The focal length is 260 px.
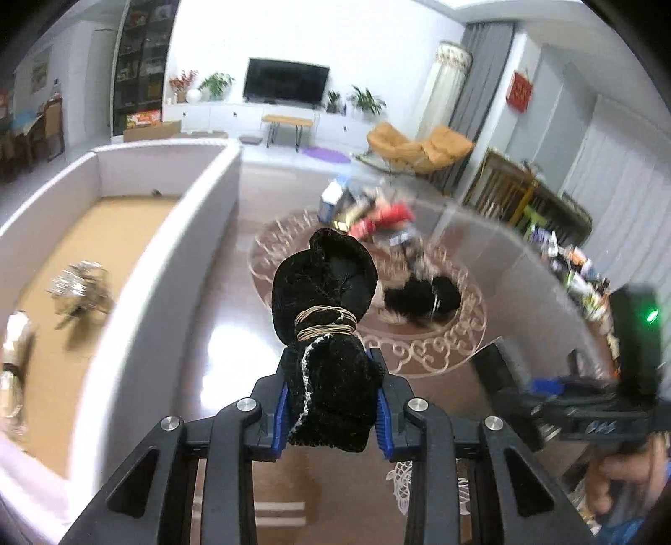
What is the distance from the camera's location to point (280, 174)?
20.35 inches

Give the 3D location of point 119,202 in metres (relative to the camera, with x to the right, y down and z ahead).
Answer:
(-0.410, -0.170, 0.363)

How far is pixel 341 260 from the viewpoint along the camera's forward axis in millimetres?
134

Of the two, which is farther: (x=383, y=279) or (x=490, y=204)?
(x=490, y=204)

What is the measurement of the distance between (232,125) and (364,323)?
9.862ft

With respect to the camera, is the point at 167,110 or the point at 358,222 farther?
the point at 167,110

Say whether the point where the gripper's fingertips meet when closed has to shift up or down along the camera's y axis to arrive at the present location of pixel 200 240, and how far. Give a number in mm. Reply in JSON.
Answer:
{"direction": "up", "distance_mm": 80}

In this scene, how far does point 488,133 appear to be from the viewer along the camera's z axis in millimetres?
1875

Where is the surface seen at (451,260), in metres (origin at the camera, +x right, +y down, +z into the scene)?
(0.221, -0.050, 0.431)

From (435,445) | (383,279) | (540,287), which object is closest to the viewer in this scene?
(435,445)

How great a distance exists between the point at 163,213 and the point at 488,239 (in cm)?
73.8

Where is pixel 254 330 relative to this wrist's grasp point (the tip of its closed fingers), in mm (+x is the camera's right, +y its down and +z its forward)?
(-71, 5, 110)

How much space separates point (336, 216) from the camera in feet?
1.37

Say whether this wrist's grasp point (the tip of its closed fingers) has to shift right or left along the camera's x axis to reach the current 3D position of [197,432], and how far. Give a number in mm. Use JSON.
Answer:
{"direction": "left", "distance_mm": 43}

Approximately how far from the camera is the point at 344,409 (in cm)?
8.6

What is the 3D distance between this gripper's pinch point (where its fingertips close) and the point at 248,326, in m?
0.14

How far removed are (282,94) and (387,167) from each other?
1445mm

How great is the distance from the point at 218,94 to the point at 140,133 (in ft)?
3.46

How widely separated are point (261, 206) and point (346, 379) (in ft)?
1.21

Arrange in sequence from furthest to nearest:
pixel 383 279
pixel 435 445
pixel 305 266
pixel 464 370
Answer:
pixel 383 279, pixel 464 370, pixel 305 266, pixel 435 445

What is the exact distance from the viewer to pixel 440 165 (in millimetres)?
1852

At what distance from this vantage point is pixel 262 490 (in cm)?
15.4

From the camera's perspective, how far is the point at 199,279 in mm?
235

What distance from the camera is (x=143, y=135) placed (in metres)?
2.08

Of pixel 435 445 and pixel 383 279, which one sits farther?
pixel 383 279

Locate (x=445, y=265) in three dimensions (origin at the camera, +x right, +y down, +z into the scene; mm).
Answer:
(200, -40, 412)

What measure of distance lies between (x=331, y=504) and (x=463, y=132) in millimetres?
3055
